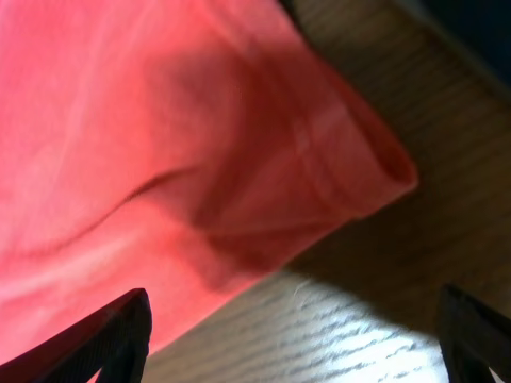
Along the approach axis only, how far from the fingertips to the fabric @ 171,149? Tell me briefly.
Approximately 0.051 metres.
For a straight-on approach to the fabric @ 171,149, what lateral and vertical repositioning does the gripper need first? Answer in a sentence.
I'd say 0.044 metres to the left and 0.032 metres up.
